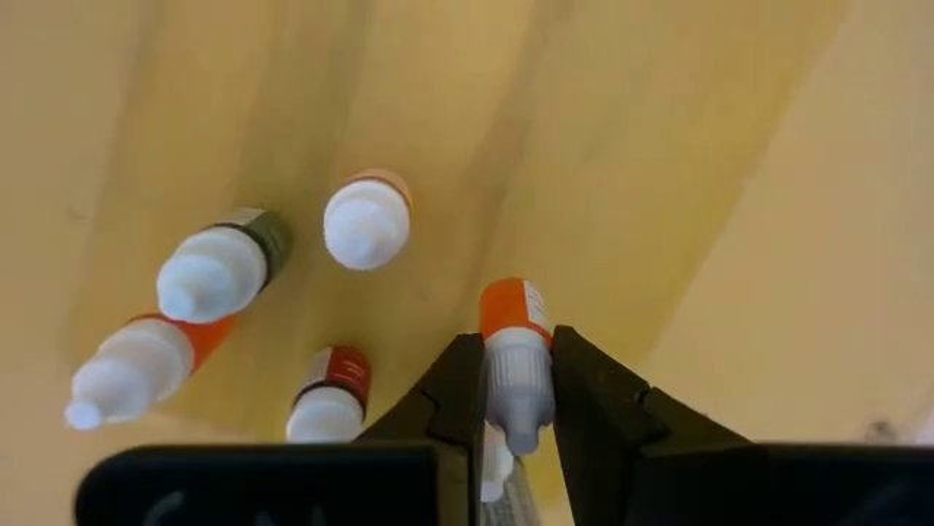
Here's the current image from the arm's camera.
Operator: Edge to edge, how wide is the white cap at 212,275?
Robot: 22 millimetres.
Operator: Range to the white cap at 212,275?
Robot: 86 millimetres.
